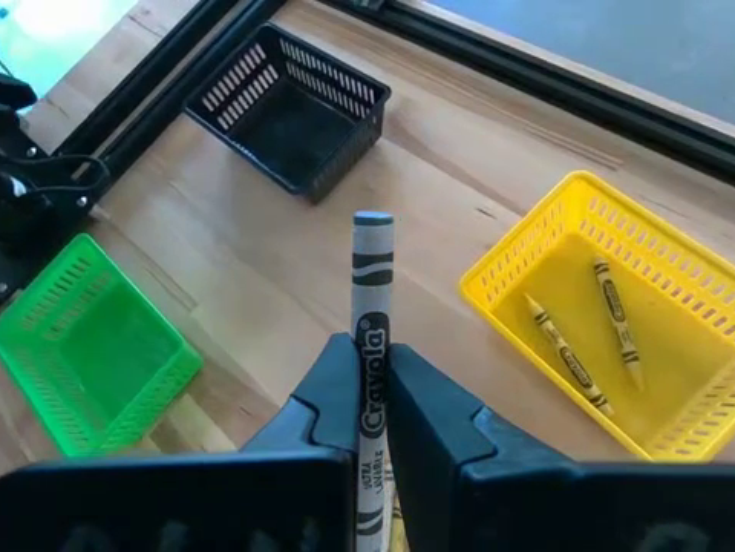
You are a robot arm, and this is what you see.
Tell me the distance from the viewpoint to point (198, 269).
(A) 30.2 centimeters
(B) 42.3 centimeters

(B) 42.3 centimeters

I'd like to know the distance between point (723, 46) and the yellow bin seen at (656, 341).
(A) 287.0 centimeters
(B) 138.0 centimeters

(B) 138.0 centimeters

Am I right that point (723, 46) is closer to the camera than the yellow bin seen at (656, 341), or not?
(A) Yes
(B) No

(B) No

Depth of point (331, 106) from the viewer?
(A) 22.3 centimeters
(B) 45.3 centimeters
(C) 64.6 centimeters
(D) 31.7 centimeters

(B) 45.3 centimeters

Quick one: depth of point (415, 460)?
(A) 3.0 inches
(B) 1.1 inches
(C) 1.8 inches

(A) 3.0 inches

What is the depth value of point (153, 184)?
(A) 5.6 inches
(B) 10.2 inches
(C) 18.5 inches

(C) 18.5 inches

